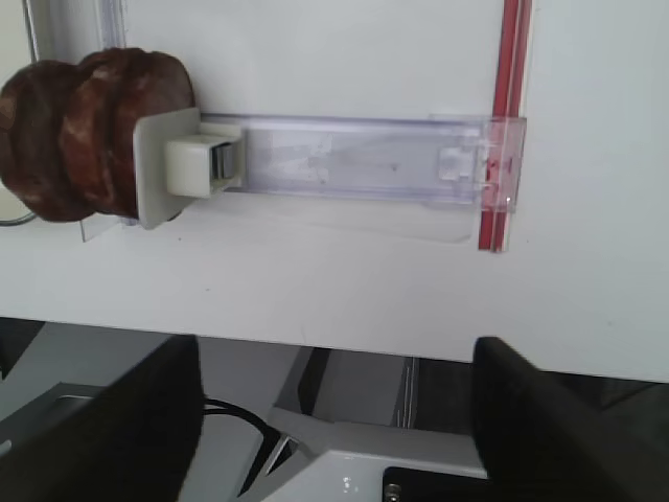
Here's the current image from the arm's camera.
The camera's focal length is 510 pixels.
Compute the norm of the vector from pixel x=434, y=356 to pixel x=201, y=31.
A. 0.347 metres
B. 0.090 metres
C. 0.177 metres
-> C
the depth at pixel x=434, y=356?
A. 0.147 metres
B. 0.400 metres
C. 0.089 metres
D. 0.243 metres
-> D
What's the range from the camera to pixel x=119, y=405?
A. 0.086 metres
B. 0.021 metres
C. 0.043 metres
-> A
Checking: how far is pixel x=201, y=31 from my camera right now?
A. 0.132 metres
B. 0.211 metres
-> B
Along the viewing direction, how far away is pixel x=312, y=282?
A. 0.240 metres
B. 0.117 metres
-> A
Please give distance of pixel x=119, y=405 from pixel x=158, y=33.
A. 0.174 metres
B. 0.580 metres
C. 0.318 metres
D. 1.059 metres
-> A
Guess how far pixel x=283, y=257 is from the lens.
A. 0.238 metres
B. 0.149 metres
-> A
